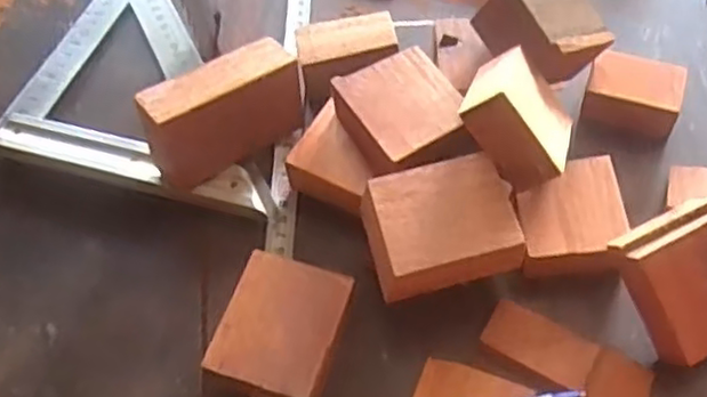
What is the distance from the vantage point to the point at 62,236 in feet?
1.469

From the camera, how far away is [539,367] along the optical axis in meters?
0.378

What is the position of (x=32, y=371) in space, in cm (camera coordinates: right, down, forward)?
(-16.0, 8.5, 41.1)

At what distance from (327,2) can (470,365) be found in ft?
0.888

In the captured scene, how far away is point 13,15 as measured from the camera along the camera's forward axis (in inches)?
21.45

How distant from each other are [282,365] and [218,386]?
0.047m

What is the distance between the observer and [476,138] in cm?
38.3

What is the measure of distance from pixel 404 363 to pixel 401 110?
0.129 metres

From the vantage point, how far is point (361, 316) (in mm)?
413

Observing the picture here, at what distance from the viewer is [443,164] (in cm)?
38.7

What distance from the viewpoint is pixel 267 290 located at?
0.390m

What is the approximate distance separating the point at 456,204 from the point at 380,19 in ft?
0.520

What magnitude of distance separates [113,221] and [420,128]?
181mm

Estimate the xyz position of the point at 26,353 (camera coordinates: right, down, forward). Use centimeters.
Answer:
(-16.5, 7.7, 41.6)

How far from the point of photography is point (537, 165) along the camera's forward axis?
14.84 inches

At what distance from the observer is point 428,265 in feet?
1.188

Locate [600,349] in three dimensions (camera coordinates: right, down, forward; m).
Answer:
(0.121, 0.073, 0.378)

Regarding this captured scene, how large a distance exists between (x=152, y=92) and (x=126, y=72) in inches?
4.38
